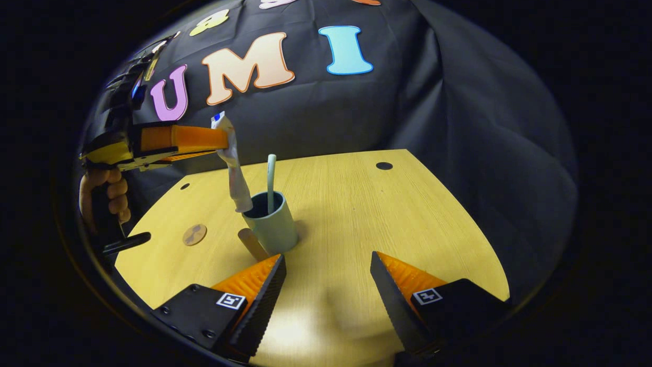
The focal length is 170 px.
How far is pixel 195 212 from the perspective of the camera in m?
0.403

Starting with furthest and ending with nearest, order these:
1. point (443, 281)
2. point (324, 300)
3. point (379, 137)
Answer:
point (379, 137) → point (324, 300) → point (443, 281)

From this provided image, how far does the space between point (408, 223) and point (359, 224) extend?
10.1cm

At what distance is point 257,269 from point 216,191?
505 millimetres

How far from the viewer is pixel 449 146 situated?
59.5 cm

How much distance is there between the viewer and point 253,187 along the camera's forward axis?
494mm

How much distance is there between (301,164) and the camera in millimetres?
603

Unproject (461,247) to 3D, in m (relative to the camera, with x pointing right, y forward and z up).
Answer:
(0.255, 0.217, -0.136)

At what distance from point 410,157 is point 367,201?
329 mm

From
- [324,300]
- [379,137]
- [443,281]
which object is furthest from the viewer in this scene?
[379,137]

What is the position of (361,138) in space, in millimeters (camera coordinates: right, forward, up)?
(137, 618, 195)

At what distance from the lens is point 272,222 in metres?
0.235

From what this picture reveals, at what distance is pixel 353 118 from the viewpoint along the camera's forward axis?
57.3cm

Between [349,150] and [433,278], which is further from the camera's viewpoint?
[349,150]

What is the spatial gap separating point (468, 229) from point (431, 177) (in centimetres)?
22.4

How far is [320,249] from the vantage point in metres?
0.279

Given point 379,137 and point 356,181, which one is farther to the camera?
point 379,137

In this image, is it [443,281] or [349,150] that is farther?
[349,150]

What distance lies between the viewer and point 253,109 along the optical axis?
0.542m

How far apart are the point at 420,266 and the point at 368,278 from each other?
9.0 centimetres

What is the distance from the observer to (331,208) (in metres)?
0.373

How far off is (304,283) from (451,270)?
0.245 meters

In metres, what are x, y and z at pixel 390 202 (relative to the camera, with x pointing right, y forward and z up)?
(0.148, 0.364, -0.050)
